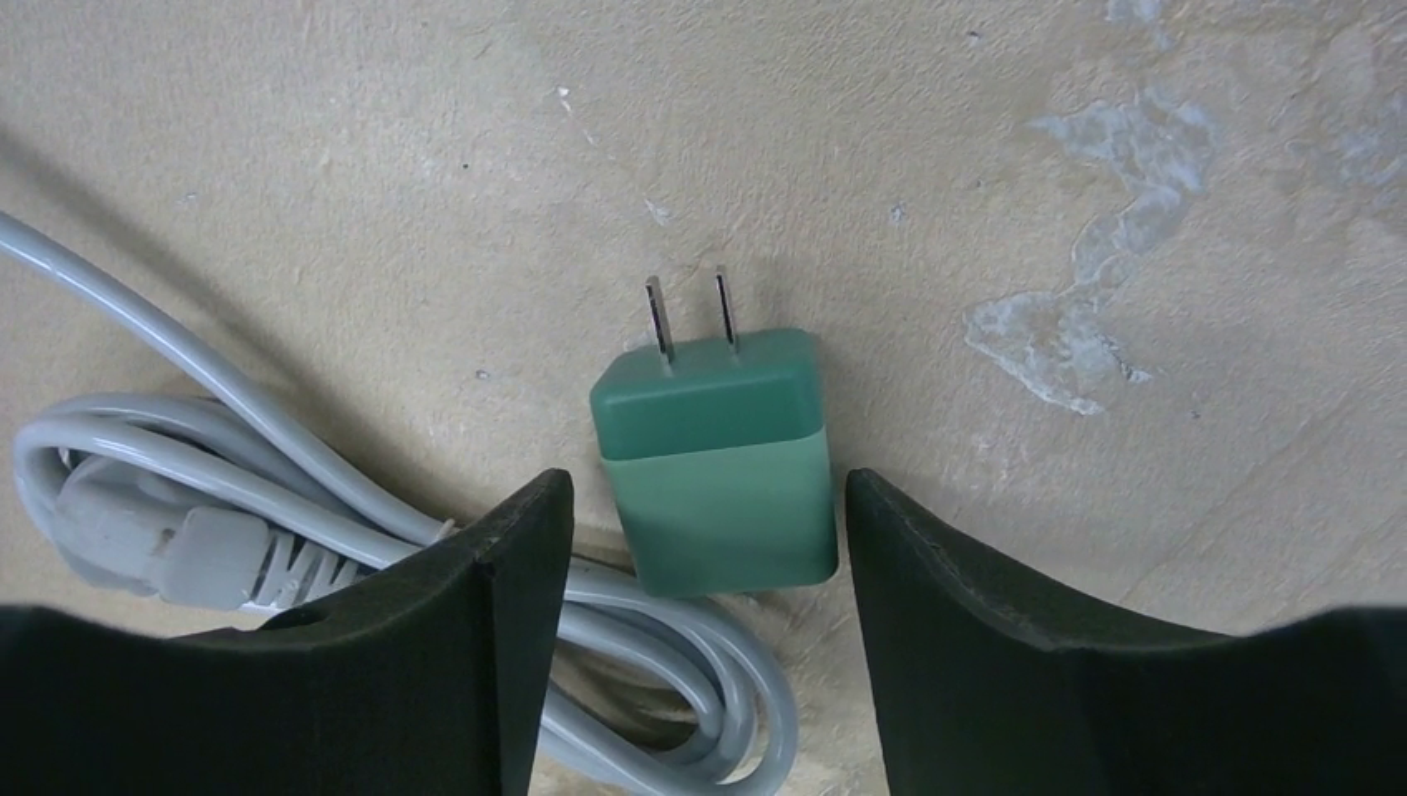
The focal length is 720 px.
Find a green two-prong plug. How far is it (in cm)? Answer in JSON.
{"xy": [717, 456], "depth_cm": 12.5}
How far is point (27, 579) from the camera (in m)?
0.193
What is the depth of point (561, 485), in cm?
13.6
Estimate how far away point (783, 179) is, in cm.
13.6
